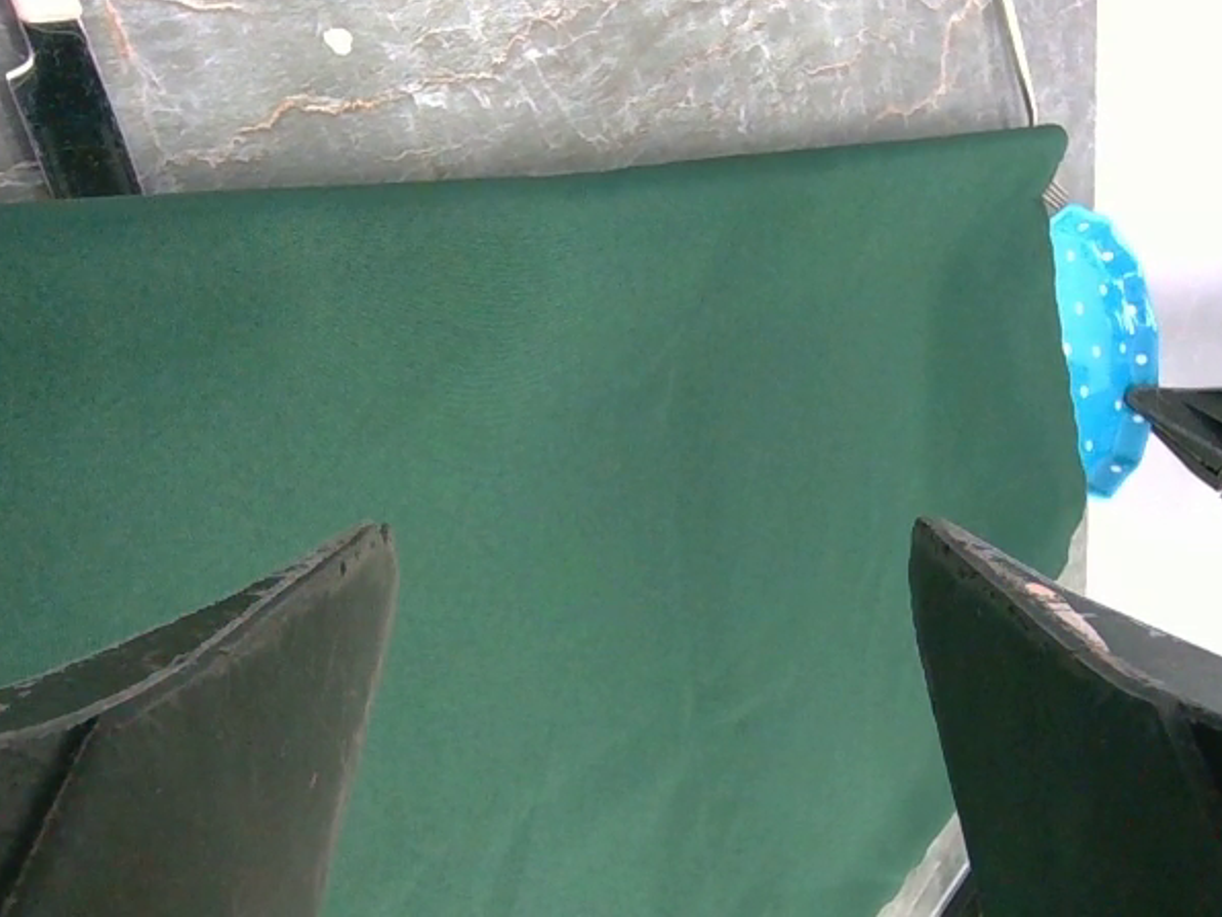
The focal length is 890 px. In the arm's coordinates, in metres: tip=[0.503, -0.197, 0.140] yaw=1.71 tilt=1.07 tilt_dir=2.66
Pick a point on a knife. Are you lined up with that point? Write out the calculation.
Knife: pixel (74, 138)
Where the gripper would land if it went straight down: (320, 473)
Offset right in the image ≈ -0.051 m
Offset up in the image ≈ 0.077 m
Image right, in the arm's axes = (cos(yaw), sin(yaw)) = (cos(1.71), sin(1.71)) = (-0.139, 0.990)
Image up, in the arm's axes = (-sin(yaw), cos(yaw)) = (-0.990, -0.139)
Move = offset right × image right + offset up × image up = -0.051 × (-0.139, 0.990) + 0.077 × (-0.990, -0.139) = (-0.069, -0.061) m
Goal = tip + move = (0.503, -0.197) + (-0.069, -0.061) = (0.434, -0.258) m
Distance to move = √((-0.069)² + (-0.061)²) = 0.092 m
Lined up (within 0.02 m)? 0.092 ≥ 0.02, so no
